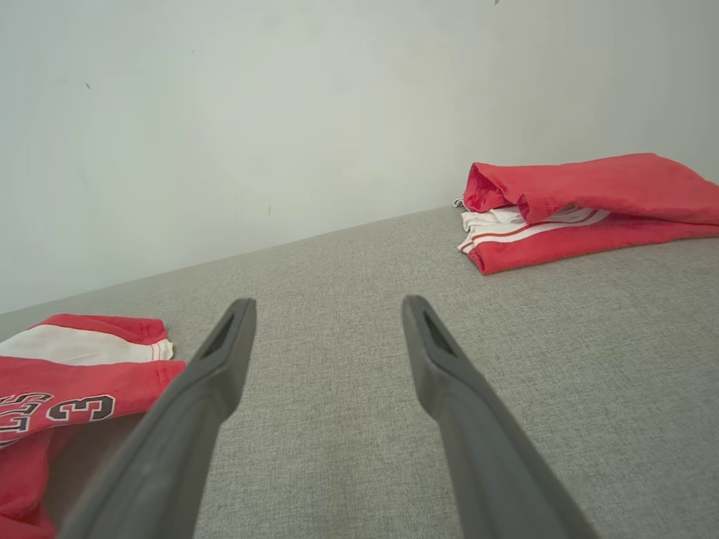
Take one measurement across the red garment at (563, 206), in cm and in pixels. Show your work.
True size ≈ 21.3 cm
Opposite edges: (466, 221), (716, 185)
Size in pixels = sqrt((716 - 466)^2 + (221 - 185)^2) = 253 px
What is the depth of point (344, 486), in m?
0.179
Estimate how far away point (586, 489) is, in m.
0.153
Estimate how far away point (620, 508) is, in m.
0.145
